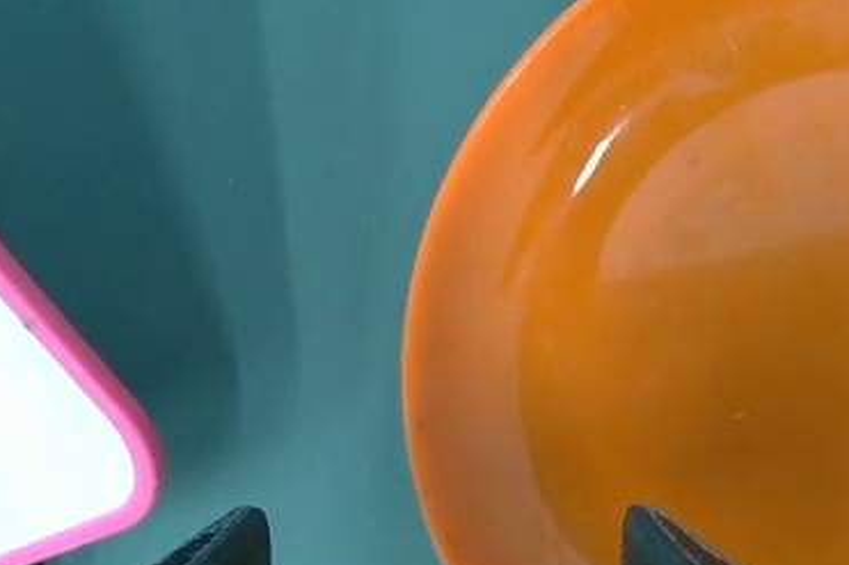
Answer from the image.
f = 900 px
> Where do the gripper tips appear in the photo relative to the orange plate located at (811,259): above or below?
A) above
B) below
B
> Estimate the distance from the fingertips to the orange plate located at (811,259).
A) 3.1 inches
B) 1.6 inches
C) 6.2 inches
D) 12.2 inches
A
